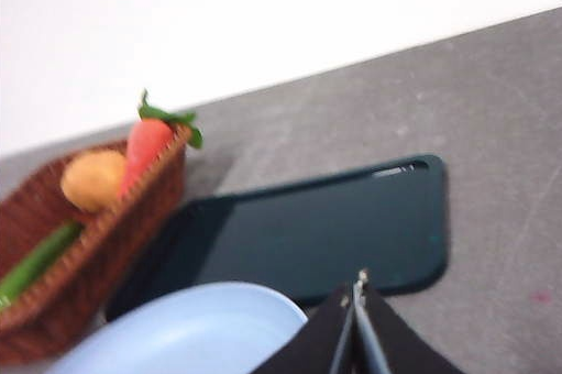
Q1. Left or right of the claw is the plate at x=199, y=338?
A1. left

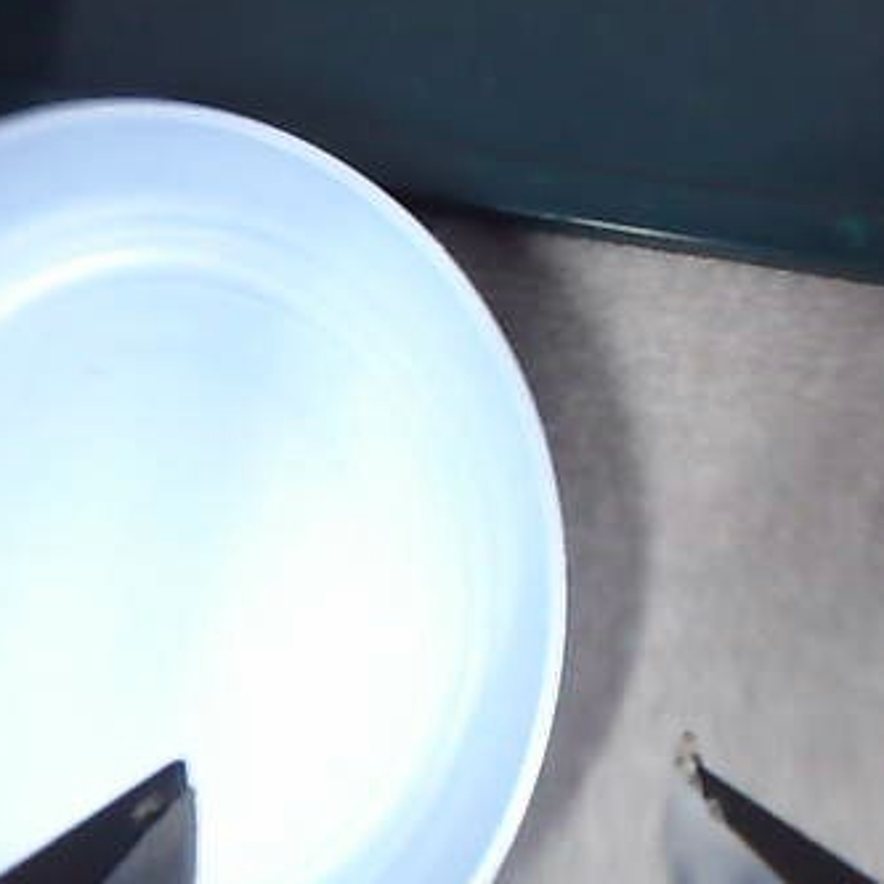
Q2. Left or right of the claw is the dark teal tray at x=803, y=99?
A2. right

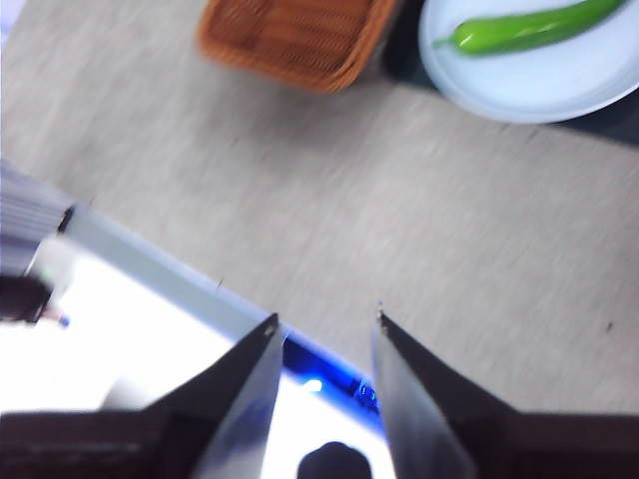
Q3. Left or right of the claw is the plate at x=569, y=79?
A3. right

